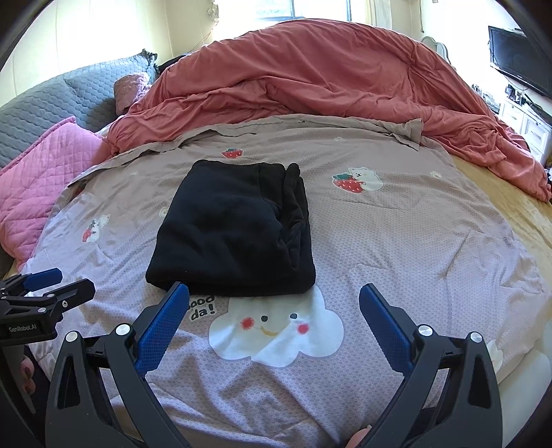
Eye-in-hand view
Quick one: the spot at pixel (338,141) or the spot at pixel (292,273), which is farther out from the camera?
the spot at pixel (338,141)
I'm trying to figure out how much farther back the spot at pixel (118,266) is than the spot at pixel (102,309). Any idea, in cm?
about 6.2 cm
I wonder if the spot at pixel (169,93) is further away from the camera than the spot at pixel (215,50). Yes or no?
yes
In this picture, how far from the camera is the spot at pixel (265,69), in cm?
about 53.5 cm
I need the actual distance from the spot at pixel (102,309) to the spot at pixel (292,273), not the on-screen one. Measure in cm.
about 27.1 cm
